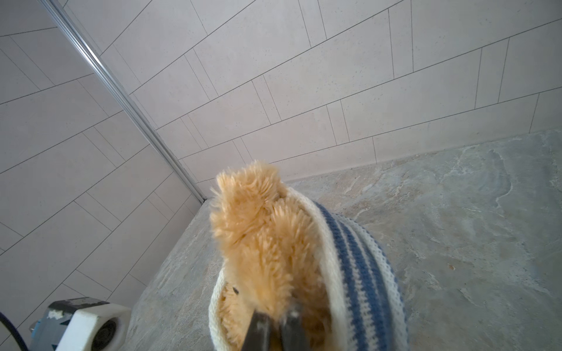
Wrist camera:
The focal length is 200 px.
Compute the depth of point (88, 119) in camera coordinates. Use cm. Leave out the unit.

62.3

How much farther away does point (158, 233) sit than point (502, 228), in cm? Leave out the unit.

42.8

Assess if point (155, 186) is at a larger distance from the camera than point (470, 313). Yes or no?

Yes

Distance of point (197, 129) from the lens, in cm? Leave out the unit.

71.3

